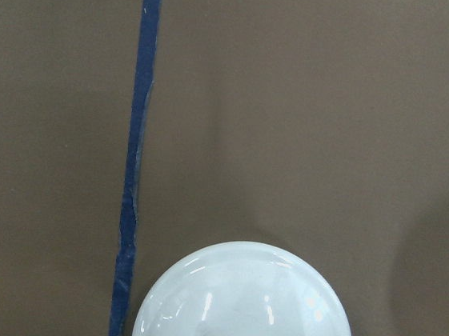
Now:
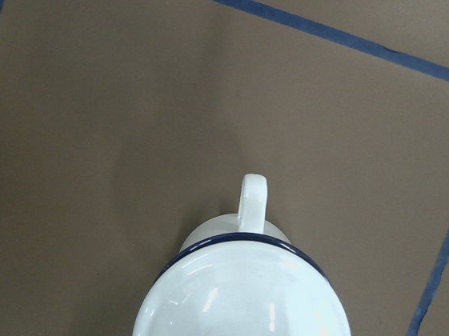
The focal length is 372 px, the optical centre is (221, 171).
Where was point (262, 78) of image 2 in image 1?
out of view
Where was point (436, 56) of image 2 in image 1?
out of view
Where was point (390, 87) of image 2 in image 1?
out of view
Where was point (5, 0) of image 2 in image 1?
[159, 46]
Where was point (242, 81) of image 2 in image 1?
out of view
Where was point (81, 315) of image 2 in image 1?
out of view
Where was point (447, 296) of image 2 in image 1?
out of view
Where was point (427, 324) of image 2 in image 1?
out of view
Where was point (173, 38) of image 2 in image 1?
[418, 50]
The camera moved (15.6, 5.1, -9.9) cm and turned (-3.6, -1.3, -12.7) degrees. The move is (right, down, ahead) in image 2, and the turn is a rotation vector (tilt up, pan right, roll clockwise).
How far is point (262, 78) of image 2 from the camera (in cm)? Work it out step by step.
Same point in image 1: out of view, so can't triangulate
Estimated depth ≈ 28.5 cm
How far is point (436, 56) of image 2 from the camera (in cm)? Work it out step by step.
Same point in image 1: out of view, so can't triangulate
Estimated depth ≈ 28.1 cm
